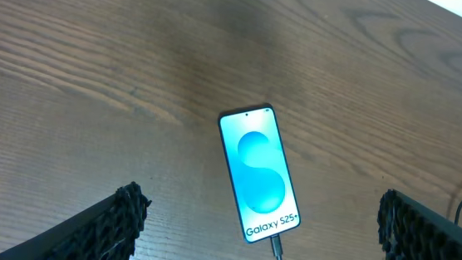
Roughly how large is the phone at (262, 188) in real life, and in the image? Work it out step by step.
Actual span ≈ 16.0 cm
Edges: (243, 108), (273, 234)
Span in pixels = √((273 − 243)² + (234 − 108)²) = 130 px
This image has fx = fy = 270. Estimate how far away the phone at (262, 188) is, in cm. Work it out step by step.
Distance from the camera = focal length × actual span / span in pixels = 270 × 16.0 / 130 = 33.2 cm
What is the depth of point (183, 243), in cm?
30.3
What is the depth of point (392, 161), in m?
0.409
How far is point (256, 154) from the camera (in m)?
0.338
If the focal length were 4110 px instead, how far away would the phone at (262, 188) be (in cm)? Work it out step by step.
Distance from the camera = focal length × actual span / span in pixels = 4110 × 16.0 / 130 = 505.8 cm
